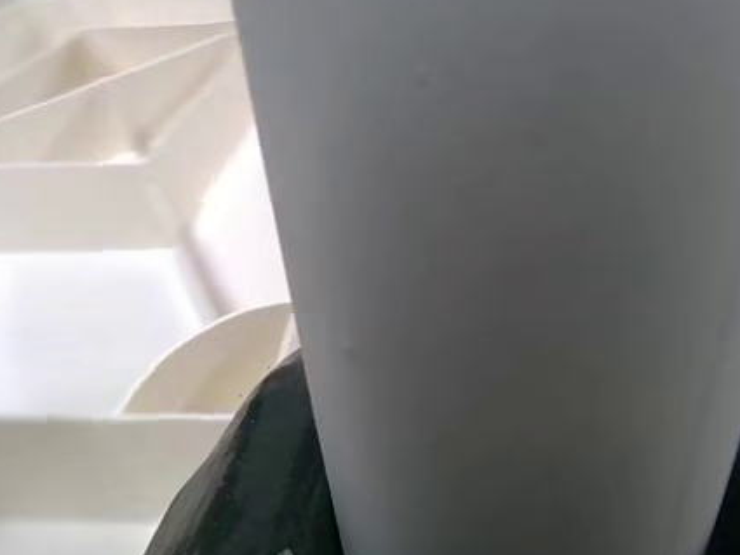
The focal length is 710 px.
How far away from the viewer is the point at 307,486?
6.0cm

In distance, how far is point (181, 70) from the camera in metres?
0.353

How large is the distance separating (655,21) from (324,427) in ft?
0.133

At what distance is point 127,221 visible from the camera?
26.3cm

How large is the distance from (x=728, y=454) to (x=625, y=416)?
0.038 ft

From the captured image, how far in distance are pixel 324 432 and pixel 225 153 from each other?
0.817ft

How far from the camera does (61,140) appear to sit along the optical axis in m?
0.311

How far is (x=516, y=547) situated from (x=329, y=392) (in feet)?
0.063

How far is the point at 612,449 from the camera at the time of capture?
0.167 ft

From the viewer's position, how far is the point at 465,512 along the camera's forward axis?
5.5 cm

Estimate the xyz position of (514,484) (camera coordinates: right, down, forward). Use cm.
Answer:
(1.1, 1.6, 5.3)

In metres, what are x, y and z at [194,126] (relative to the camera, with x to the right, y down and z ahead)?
(-0.072, -0.063, 0.297)

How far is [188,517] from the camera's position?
6.0 cm

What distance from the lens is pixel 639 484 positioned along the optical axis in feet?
0.170

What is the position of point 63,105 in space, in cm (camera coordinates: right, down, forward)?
(-13.3, -7.6, 32.1)

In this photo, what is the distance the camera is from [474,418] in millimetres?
52

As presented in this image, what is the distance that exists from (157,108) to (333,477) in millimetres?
310
